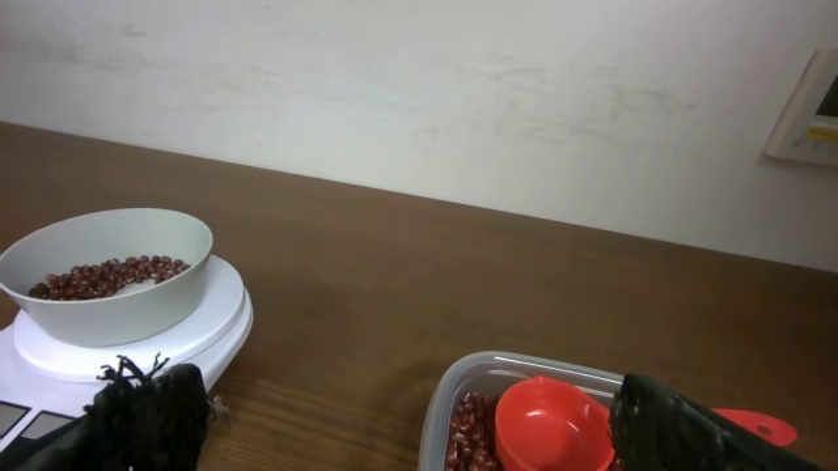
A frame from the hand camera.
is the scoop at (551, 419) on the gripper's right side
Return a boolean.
True
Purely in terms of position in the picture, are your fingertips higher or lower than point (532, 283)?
Lower.
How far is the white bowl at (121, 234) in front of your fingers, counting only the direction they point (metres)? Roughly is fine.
About 0.23 metres.
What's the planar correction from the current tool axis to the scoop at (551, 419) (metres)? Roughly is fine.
Right by 0.07 metres / down by 0.12 metres.
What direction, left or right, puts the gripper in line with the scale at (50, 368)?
Left.
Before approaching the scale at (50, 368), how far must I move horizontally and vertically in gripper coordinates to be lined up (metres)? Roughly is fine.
Left by 0.22 metres / down by 0.11 metres.
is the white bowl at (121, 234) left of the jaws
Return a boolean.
True
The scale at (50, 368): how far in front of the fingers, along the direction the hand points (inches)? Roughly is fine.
About 5 inches.
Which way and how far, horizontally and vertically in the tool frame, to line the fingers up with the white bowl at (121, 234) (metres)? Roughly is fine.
Left by 0.23 metres / down by 0.07 metres.
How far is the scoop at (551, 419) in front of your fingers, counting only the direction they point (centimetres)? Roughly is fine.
About 10 centimetres.
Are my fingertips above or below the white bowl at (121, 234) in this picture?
Below.
